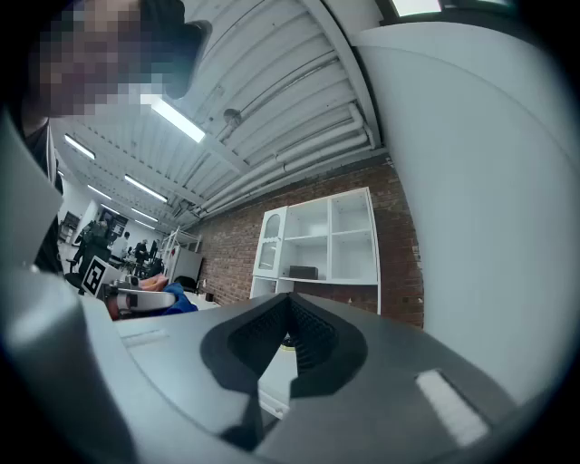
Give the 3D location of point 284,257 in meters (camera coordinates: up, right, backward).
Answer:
(-0.248, -0.050, -1.132)

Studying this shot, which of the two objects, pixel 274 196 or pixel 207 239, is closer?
pixel 274 196

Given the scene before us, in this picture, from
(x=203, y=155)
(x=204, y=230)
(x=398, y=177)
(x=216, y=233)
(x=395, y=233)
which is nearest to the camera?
(x=395, y=233)

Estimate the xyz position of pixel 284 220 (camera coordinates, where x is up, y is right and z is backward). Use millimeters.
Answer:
(68, -54, -1240)

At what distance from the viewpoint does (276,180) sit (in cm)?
193.3

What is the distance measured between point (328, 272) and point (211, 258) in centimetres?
250.9

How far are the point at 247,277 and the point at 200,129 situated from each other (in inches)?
76.89

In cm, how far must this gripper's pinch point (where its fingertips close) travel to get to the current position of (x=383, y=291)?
108.2

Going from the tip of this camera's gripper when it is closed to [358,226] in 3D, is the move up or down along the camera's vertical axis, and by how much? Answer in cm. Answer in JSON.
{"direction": "up", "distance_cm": 7.0}

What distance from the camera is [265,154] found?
199.3cm

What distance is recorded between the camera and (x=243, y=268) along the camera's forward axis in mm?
1837

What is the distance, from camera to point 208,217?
360.6 centimetres

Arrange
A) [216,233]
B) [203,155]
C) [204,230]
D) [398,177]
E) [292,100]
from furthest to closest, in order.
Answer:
[204,230] > [216,233] > [203,155] > [292,100] > [398,177]

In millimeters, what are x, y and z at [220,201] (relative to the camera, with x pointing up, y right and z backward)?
(550, -1435, -2640)

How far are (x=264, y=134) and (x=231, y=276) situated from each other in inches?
83.27

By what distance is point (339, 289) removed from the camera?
3.373ft

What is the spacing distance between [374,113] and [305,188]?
1.225 metres

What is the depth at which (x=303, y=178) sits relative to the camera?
1.867m

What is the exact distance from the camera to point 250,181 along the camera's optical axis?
212.9 cm

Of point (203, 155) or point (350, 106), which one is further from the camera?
point (203, 155)

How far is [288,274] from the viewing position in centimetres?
113.5

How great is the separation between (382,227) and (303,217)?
748 mm

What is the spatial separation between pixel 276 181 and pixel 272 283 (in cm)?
138.0

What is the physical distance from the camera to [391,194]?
1064 millimetres

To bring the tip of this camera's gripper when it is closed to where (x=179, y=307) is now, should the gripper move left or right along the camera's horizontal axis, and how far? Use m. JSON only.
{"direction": "left", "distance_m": 0.148}

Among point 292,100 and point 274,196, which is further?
point 274,196

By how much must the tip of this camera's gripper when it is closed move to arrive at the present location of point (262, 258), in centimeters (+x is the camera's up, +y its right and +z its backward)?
(-22.7, -24.7, -112.1)
